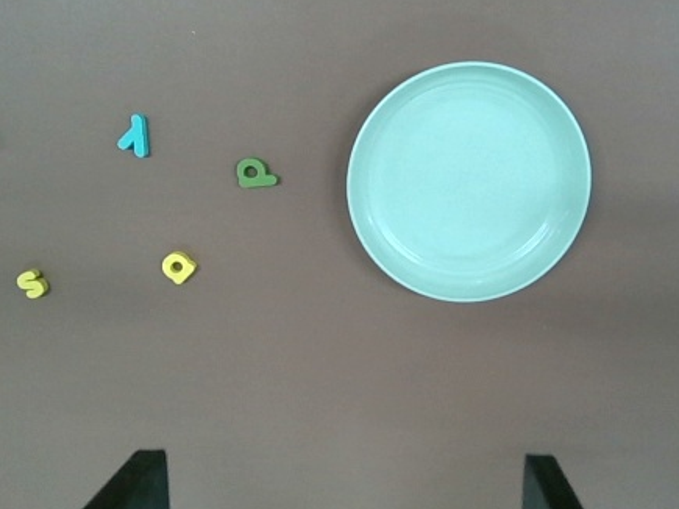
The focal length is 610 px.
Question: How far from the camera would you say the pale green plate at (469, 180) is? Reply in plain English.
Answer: That's 19.8 in.

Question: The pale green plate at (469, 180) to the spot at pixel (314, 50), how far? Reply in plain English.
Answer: Looks like 6.5 in.

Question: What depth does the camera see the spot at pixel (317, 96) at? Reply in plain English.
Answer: It's 19.6 in away.

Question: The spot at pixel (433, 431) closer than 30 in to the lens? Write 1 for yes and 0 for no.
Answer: 1

